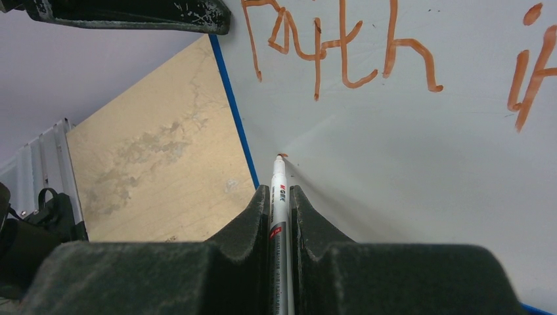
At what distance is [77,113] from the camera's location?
1.716 ft

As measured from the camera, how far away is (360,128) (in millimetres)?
163

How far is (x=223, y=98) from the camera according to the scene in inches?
16.61

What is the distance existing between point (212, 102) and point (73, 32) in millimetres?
258

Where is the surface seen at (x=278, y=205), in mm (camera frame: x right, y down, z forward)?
(-2, 21, 137)

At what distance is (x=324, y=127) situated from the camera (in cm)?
17.3

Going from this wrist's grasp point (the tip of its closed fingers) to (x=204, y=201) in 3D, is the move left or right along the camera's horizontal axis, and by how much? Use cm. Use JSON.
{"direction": "left", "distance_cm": 8.9}

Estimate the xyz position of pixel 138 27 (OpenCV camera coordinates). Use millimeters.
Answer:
(-75, -69, 146)

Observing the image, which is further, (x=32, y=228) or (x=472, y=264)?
(x=32, y=228)

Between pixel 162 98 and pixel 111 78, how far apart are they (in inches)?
5.13

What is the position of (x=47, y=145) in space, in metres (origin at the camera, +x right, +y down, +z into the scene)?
(-0.417, -0.028, 0.497)

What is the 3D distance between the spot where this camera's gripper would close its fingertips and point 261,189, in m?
0.015

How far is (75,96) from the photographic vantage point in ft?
1.658

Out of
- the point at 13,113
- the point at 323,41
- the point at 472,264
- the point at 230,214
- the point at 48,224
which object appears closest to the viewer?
the point at 472,264

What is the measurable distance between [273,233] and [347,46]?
9.4 centimetres

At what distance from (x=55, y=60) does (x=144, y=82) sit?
0.435 feet

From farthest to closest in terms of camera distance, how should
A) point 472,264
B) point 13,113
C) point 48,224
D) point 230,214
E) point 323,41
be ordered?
point 13,113
point 48,224
point 230,214
point 323,41
point 472,264

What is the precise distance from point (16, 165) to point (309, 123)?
57.3cm

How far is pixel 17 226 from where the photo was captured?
301mm

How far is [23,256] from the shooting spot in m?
0.297

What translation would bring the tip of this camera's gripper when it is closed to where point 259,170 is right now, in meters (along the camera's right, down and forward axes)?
(-0.018, -0.019, 0.078)

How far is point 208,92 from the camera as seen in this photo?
0.442m

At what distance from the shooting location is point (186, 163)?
0.373 metres

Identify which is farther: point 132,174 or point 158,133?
point 158,133

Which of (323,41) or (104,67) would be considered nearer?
(323,41)

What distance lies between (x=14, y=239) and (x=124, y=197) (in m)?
0.112

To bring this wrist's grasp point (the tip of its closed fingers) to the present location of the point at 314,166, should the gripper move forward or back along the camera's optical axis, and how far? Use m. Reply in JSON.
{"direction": "forward", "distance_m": 0.049}
